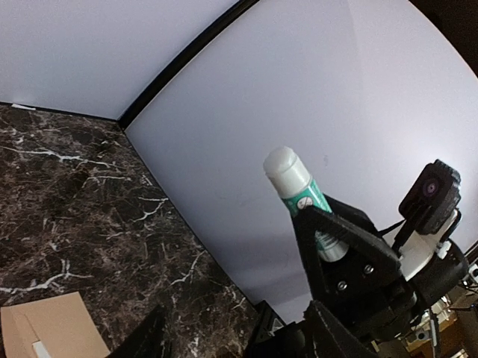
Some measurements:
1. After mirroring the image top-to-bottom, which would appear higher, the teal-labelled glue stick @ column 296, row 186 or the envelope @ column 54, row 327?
the envelope
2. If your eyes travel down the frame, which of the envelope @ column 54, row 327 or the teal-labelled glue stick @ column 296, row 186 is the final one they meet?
the envelope
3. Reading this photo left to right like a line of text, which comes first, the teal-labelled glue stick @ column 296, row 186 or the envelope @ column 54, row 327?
the envelope
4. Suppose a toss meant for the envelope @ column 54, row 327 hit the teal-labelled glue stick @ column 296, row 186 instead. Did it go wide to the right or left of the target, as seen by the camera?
right
